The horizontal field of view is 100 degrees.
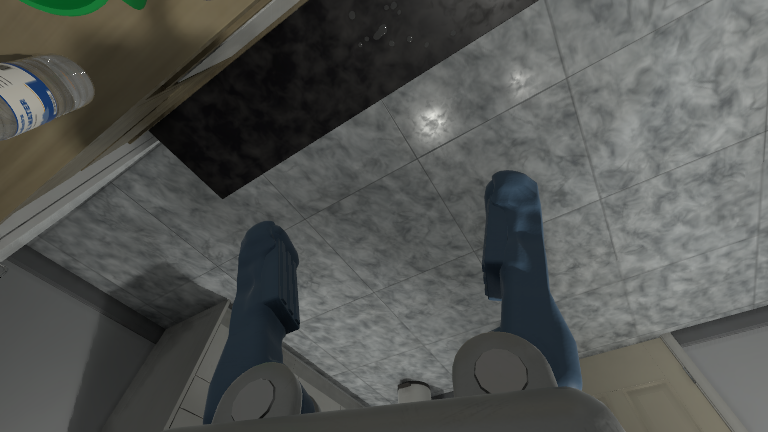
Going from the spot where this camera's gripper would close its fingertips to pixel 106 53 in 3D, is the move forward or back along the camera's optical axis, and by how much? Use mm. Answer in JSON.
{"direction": "forward", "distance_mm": 269}

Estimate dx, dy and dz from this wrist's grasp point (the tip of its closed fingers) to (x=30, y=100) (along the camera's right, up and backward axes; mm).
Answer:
(-367, 121, -215)

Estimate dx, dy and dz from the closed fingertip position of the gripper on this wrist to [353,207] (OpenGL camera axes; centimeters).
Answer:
(-14.0, 4.0, -137.0)

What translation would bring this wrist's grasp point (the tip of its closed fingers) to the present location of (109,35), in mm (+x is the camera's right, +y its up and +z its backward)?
(-321, 212, -258)

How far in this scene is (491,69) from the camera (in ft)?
3.74

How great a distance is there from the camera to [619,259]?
1664 mm

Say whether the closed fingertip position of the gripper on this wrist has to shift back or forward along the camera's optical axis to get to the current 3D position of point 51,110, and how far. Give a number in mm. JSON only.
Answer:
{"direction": "forward", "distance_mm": 239}

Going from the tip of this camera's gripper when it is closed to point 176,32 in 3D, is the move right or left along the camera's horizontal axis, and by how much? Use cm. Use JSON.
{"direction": "left", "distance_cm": 24.1}

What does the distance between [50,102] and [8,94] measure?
0.04 meters

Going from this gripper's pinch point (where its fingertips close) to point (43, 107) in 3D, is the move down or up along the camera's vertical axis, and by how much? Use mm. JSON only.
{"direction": "up", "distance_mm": 118}

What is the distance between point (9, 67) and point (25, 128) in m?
0.06

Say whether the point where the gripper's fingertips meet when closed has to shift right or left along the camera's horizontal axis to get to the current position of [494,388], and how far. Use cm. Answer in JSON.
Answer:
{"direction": "right", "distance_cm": 1.9}

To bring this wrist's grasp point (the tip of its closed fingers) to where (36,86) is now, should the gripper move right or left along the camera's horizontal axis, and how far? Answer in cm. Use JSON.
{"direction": "left", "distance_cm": 36.8}

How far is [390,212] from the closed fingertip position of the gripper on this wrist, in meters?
1.38

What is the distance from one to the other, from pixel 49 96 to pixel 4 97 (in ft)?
0.14

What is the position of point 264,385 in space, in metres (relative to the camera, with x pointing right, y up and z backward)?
(-0.025, -0.036, -0.069)

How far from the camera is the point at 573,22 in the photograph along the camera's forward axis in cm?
105.5

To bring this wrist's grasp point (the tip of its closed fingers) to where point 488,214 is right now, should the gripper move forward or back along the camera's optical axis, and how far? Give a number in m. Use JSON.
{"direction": "back", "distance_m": 0.025}

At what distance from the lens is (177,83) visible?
0.56m

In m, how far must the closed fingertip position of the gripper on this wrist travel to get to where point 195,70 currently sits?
0.60
